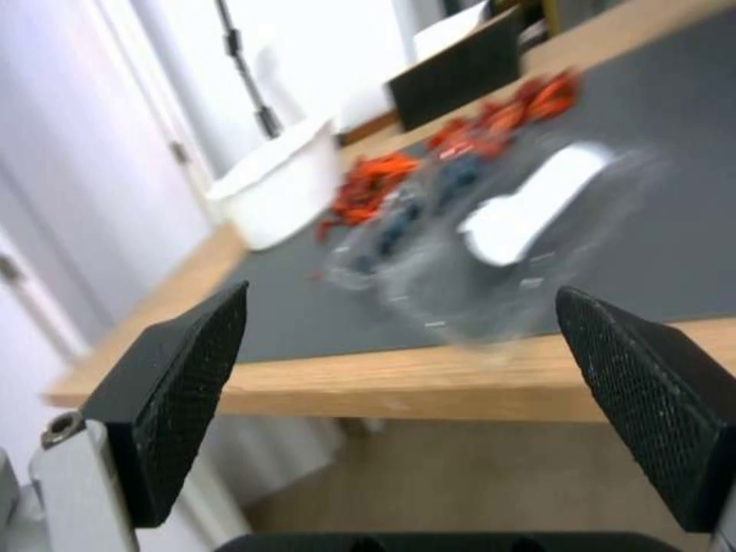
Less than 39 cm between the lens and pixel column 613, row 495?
no
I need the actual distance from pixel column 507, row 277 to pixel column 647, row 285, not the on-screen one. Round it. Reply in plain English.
A straight line from pixel column 507, row 277 to pixel column 647, row 285 would be 8 cm long.
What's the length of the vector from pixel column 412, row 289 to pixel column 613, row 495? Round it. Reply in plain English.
The direct distance between pixel column 412, row 289 and pixel column 613, row 495 works out to 85 cm.
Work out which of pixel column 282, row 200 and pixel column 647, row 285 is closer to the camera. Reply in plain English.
For pixel column 282, row 200 versus pixel column 647, row 285, closer to the camera is pixel column 647, row 285.
